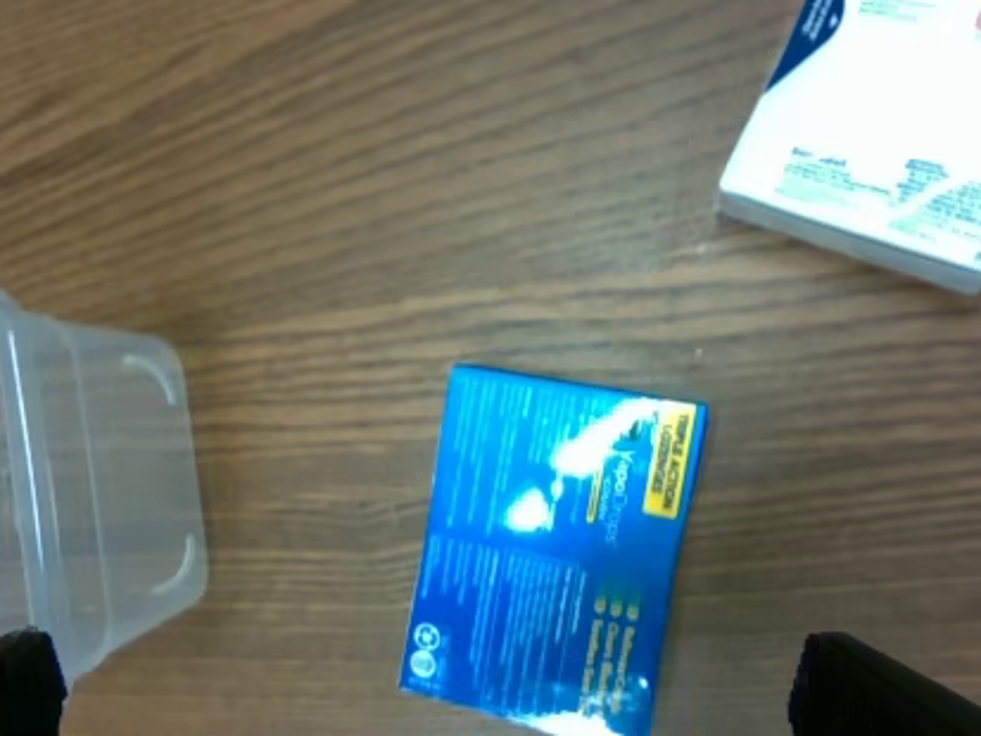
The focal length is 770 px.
Along the gripper frame's vertical axis, how far is the white box seen at (906,157) from where the gripper points?
[A] 4 cm up
[B] 4 cm down
[A] 4 cm up
depth of the blue box seen at (568,457)
[A] 9 cm
[B] 24 cm
[C] 14 cm
[B] 24 cm
Which way, and how far, should the hand shift sideways to be centered on the blue box seen at (568,457)?
[A] 5 cm left
[B] 5 cm right
[B] 5 cm right
So how far away from us is the white box seen at (906,157) in this picture?
[A] 20 cm
[B] 30 cm
[C] 14 cm
[A] 20 cm
